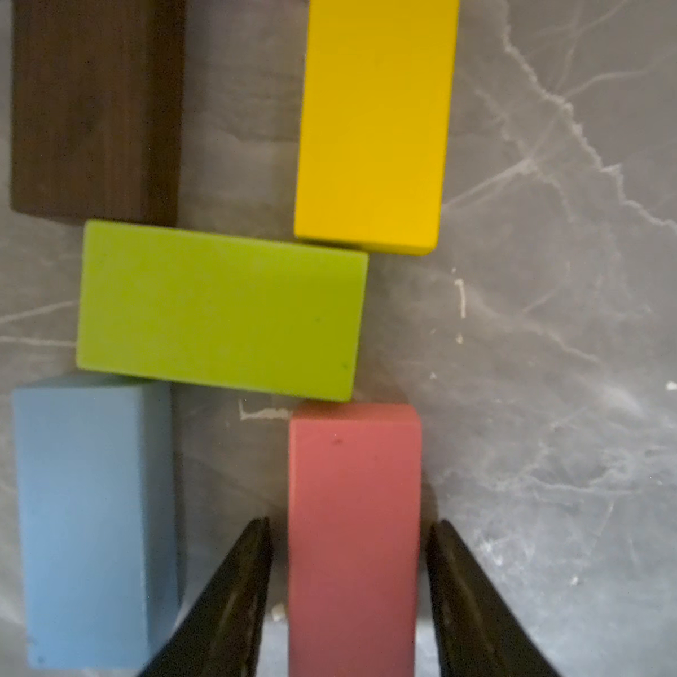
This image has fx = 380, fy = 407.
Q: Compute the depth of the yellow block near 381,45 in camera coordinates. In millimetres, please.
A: Depth: 75 millimetres.
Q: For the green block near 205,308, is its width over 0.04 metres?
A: Nope
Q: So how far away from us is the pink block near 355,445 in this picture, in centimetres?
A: 8.0 centimetres or so.
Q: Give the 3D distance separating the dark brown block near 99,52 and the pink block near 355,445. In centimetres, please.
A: roughly 9.2 centimetres
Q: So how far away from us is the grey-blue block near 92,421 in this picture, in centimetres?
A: Its depth is about 8.2 centimetres.
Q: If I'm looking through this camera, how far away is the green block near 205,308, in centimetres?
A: About 8.0 centimetres.
